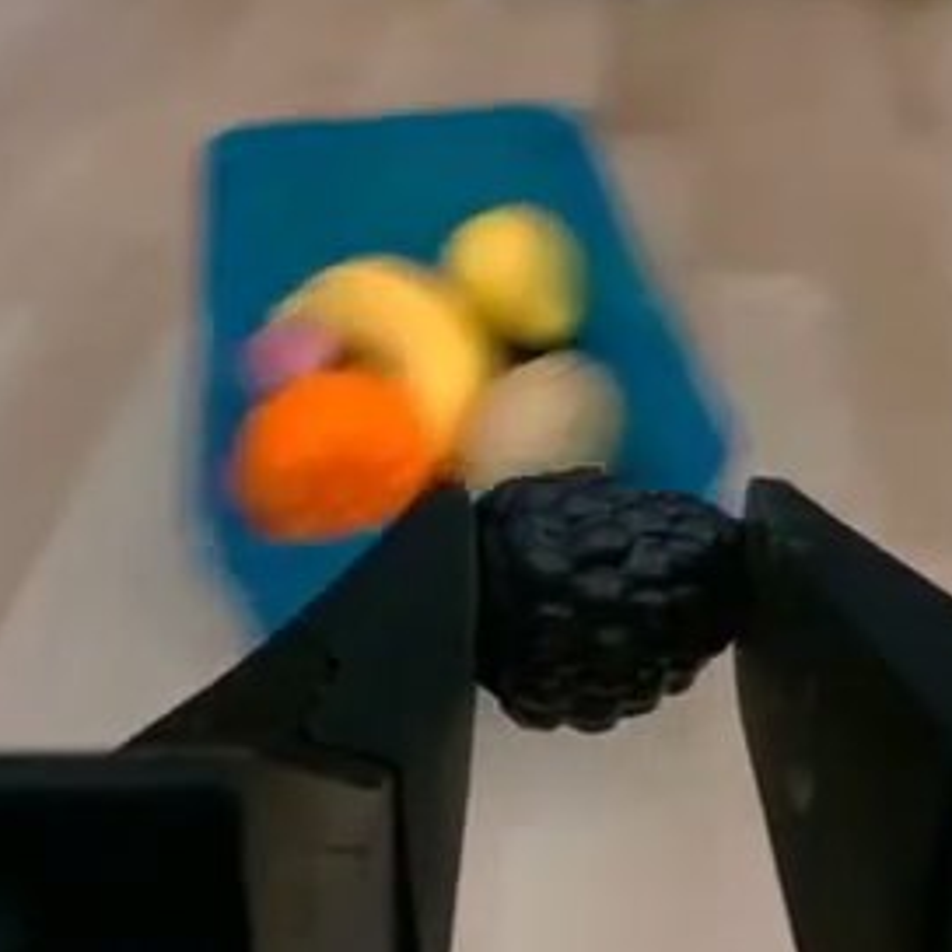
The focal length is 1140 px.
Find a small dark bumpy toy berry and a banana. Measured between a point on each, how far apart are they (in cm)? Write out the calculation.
Small dark bumpy toy berry: at (614, 561), depth ≈ 9.5 cm
Banana: at (390, 302), depth ≈ 34.8 cm
Offset in the image plane ≈ 5.5 cm
Depth offset = 34.8 - 9.5 = 25.3 cm
Straight-line distance = √(offset in the image plane² + depth offset²) = √(5.5² + 25.3²) = 25.9 cm
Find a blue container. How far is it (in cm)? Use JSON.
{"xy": [327, 190], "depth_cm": 36.2}
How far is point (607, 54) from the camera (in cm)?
56.8
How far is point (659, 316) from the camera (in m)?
0.294
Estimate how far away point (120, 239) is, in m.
0.441
